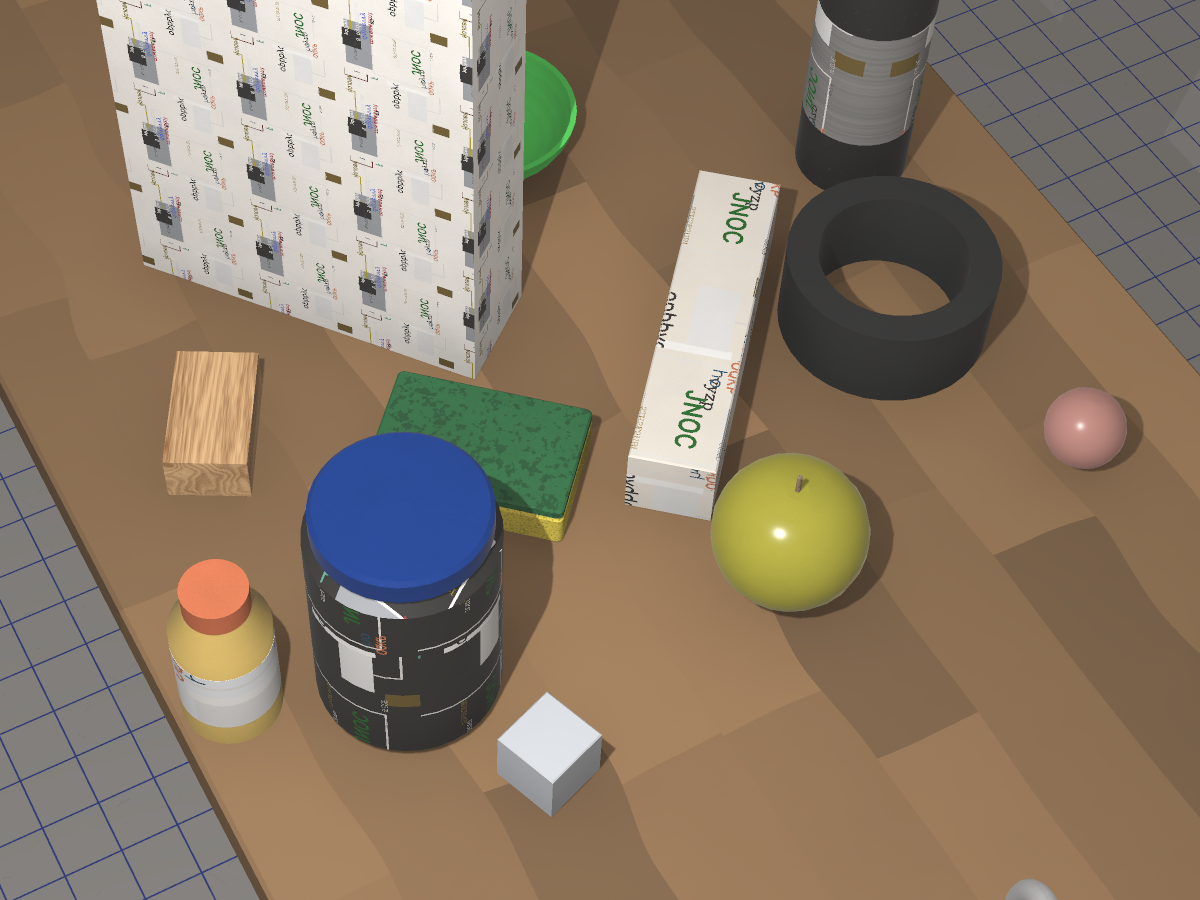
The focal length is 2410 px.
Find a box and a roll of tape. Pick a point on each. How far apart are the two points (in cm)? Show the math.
Box: at (702, 347), depth ≈ 116.6 cm
Roll of tape: at (905, 238), depth ≈ 123.9 cm
Gap across the image ≈ 12.3 cm
Depth gap = 123.9 − 116.6 = 7.3 cm
Straight-line distance = √(gap across the image² + depth gap²) = √(12.3² + 7.3²) = 14.3 cm
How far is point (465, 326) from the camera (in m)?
1.17
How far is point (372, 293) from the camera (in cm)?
117.7
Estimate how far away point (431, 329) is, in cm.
118.1
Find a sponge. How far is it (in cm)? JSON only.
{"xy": [504, 442], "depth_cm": 114.6}
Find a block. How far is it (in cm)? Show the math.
Position in the image: (213, 424)
Edges: (205, 494), (219, 352)
Size in pixels = √((219 − 205)² + (494 − 352)²) = 143 px
Real size ≈ 7.1 cm
Distance = focal length × real size ÷ size in pixels = 2410 × 7.1 ÷ 143 = 119.7 cm
